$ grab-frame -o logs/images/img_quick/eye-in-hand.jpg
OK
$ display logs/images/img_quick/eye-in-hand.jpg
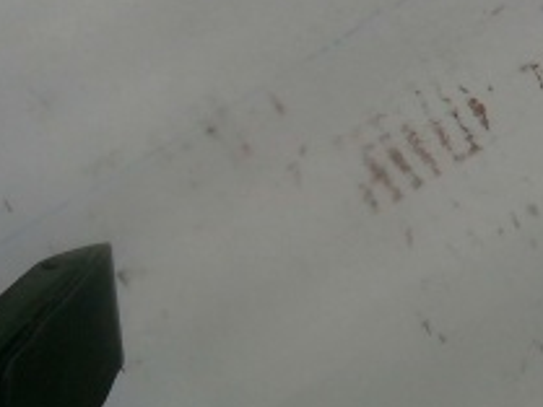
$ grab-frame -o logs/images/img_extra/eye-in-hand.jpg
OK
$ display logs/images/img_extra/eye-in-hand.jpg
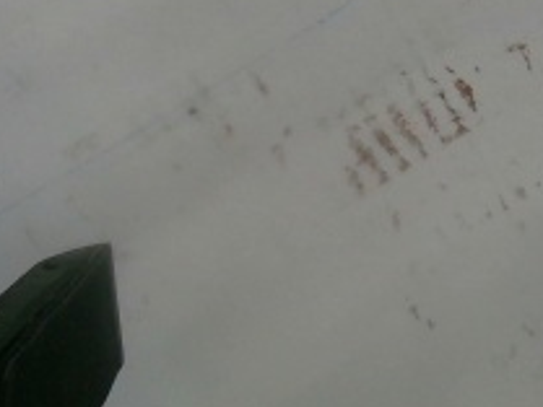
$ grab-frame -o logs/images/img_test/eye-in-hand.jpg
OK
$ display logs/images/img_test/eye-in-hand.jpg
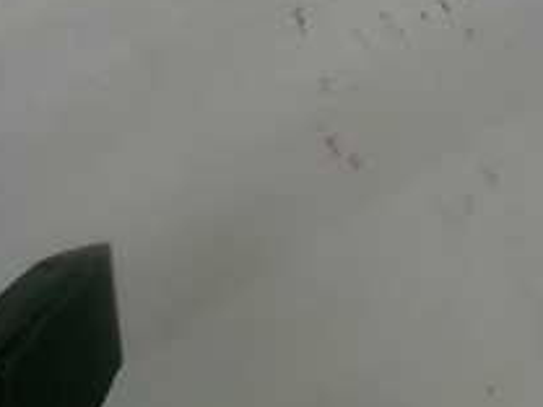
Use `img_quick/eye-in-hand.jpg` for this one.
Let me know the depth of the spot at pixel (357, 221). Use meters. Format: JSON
{"answer_m": 0.262}
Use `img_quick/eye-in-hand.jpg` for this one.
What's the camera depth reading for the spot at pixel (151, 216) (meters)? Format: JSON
{"answer_m": 0.253}
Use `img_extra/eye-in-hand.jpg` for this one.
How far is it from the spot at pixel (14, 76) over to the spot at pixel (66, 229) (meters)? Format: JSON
{"answer_m": 0.067}
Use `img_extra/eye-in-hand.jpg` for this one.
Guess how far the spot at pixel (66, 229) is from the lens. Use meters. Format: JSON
{"answer_m": 0.244}
